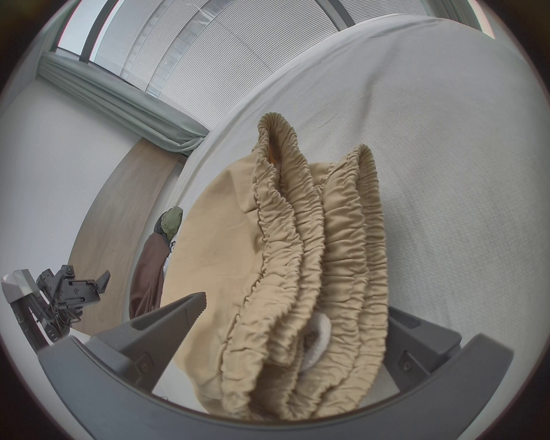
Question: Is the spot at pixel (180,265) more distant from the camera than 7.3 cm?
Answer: yes

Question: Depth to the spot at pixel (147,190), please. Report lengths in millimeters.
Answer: 850 mm

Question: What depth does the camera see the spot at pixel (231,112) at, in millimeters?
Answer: 825 mm

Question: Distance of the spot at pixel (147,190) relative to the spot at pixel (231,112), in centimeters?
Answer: 79.6 cm

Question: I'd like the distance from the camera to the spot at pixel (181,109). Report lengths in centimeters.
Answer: 92.5 cm

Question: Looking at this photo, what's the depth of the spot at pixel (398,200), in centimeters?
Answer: 7.7 cm

